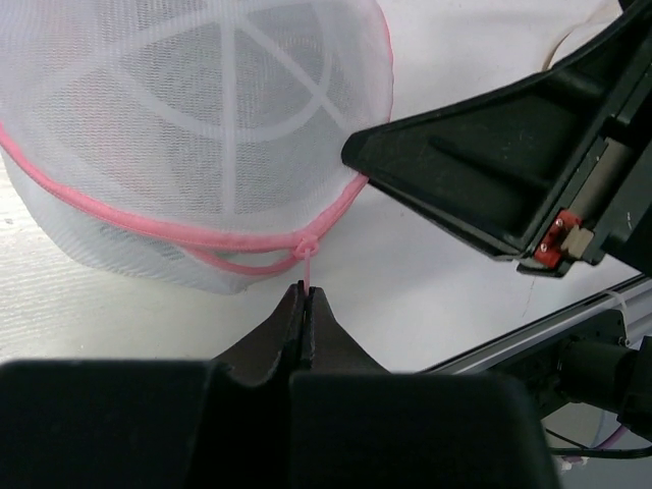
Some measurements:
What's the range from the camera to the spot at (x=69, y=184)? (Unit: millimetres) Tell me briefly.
Maybe 130 millimetres.
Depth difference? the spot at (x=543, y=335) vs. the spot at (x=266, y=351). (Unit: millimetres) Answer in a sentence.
The spot at (x=543, y=335) is farther by 315 millimetres.
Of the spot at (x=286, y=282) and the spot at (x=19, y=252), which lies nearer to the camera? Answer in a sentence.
The spot at (x=19, y=252) is closer.
